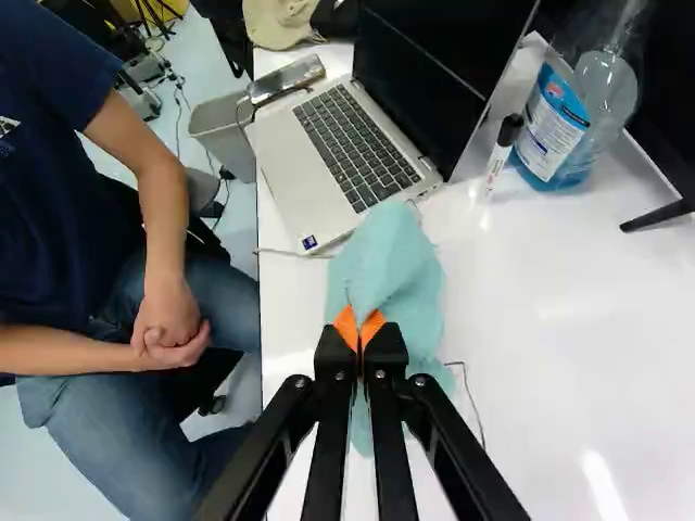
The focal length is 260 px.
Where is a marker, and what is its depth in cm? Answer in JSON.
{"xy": [513, 124], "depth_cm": 23.6}
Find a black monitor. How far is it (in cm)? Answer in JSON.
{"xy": [432, 59], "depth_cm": 30.9}
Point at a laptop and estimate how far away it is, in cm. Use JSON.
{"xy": [382, 132], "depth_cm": 40.1}
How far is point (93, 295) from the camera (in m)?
0.501
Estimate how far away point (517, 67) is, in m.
0.423
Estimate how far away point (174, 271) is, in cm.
45.4
